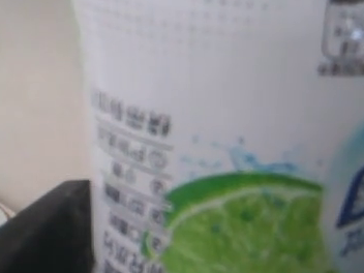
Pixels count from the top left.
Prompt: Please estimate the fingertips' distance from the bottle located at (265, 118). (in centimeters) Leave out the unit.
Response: 5.8

